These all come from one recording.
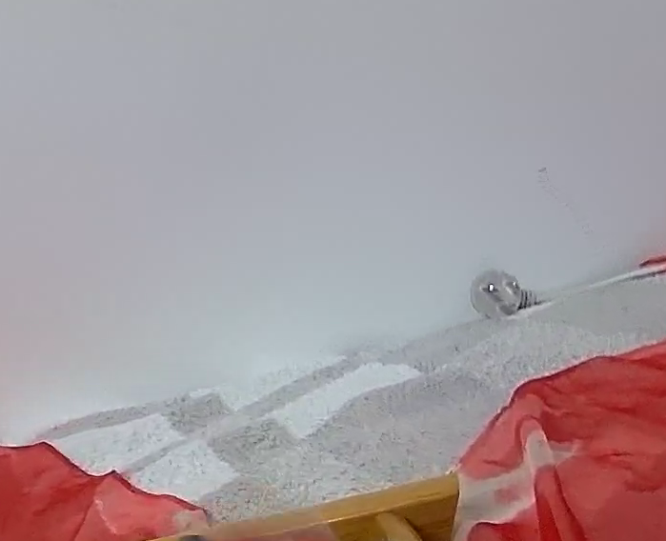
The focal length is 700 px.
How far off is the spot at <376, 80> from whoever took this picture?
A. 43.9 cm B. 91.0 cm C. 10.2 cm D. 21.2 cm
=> A
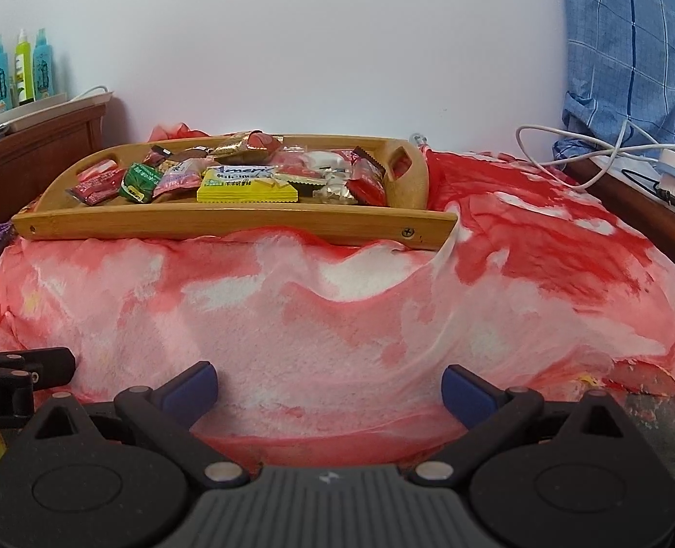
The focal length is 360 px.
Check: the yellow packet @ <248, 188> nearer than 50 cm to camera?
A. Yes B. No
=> A
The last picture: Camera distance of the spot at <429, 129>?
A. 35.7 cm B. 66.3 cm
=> B
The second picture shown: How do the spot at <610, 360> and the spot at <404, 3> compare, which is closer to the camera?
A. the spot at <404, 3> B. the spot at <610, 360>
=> B
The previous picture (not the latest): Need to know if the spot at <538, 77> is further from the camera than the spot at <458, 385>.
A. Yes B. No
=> A
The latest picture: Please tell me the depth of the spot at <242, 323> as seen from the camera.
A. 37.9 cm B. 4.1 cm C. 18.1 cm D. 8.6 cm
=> C
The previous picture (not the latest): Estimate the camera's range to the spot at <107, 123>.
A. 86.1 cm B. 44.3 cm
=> B
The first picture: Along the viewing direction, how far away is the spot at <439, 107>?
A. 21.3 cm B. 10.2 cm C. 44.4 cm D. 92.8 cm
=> C
